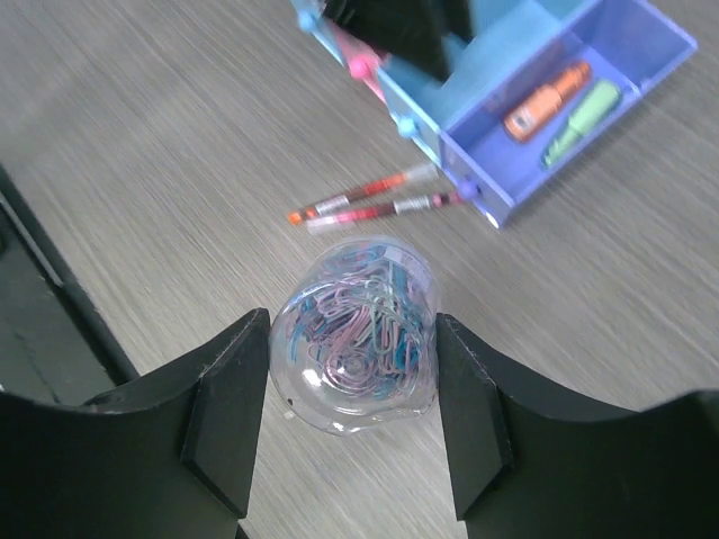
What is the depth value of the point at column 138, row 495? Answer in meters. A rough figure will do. 0.06 meters
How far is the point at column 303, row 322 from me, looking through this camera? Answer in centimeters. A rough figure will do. 14 centimeters
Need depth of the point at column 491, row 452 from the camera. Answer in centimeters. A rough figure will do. 8 centimeters
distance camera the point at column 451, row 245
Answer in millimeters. 380 millimeters
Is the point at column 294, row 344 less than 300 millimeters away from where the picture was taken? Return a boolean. True
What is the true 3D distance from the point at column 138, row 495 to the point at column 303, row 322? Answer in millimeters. 78 millimeters
